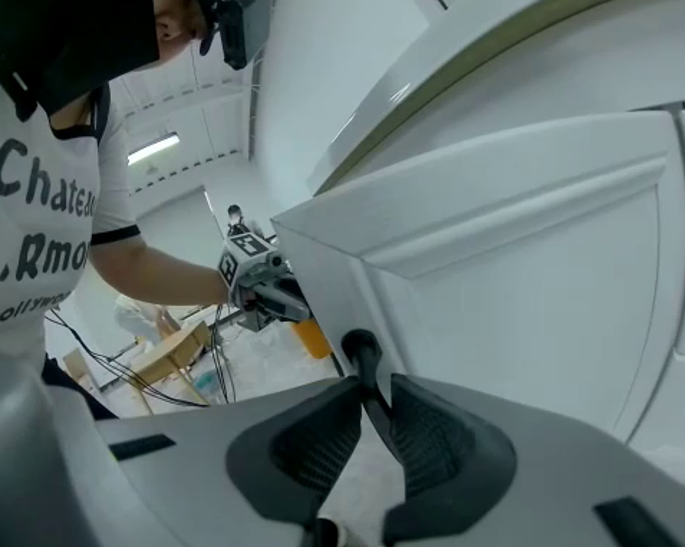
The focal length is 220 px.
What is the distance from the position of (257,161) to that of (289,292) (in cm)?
400.2

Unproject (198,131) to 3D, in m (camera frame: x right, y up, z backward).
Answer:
(-2.138, 1.995, -2.584)

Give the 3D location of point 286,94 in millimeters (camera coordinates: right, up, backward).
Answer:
(-527, 1500, -1530)

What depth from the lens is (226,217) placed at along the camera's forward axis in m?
3.753

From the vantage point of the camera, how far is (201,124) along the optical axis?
8.110ft

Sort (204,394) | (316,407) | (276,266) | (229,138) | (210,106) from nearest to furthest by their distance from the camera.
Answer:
(316,407), (276,266), (204,394), (210,106), (229,138)

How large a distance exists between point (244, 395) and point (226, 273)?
4.367 feet

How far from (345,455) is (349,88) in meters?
1.317

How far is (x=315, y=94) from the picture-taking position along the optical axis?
3.900 feet

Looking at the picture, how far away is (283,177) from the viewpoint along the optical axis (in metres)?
2.519

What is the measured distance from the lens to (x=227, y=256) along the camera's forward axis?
36.1 cm

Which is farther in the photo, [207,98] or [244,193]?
[244,193]

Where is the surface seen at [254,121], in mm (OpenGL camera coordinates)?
(-1330, 2157, -2711)

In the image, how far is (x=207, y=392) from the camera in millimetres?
1546

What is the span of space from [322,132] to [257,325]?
140.8 cm

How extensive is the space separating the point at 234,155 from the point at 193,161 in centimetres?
76.6

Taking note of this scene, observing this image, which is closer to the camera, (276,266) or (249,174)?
(276,266)

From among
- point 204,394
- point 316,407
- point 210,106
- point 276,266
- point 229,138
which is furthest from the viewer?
point 229,138

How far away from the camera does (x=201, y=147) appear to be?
9.861ft

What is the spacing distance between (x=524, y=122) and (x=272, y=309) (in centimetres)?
41.7

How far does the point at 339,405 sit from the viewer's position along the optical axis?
0.091 metres

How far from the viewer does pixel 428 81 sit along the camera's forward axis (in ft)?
0.563
